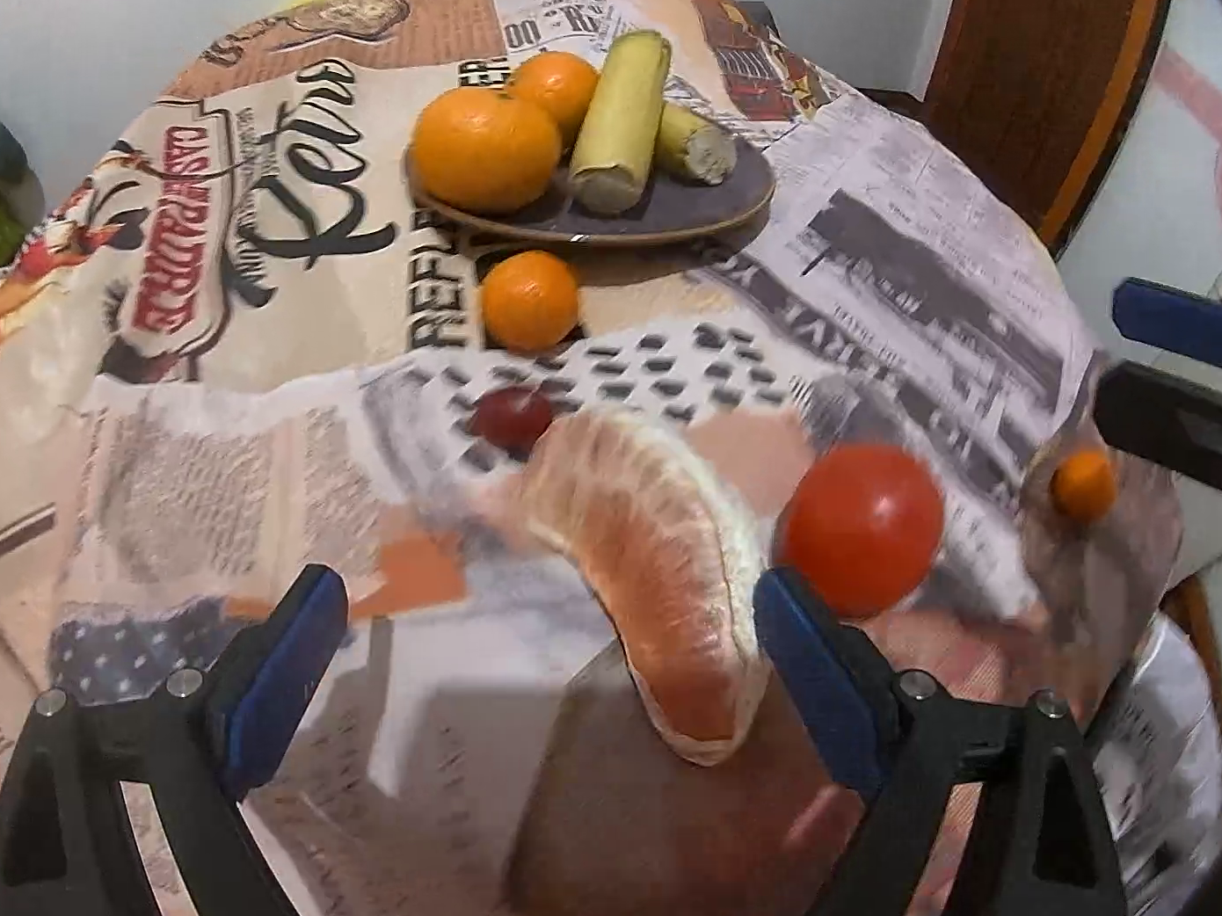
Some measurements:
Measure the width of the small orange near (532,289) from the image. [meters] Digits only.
0.035
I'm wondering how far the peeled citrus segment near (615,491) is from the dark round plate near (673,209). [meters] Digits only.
0.165
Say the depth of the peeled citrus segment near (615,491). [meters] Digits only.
0.144
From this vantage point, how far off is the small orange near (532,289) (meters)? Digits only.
0.187
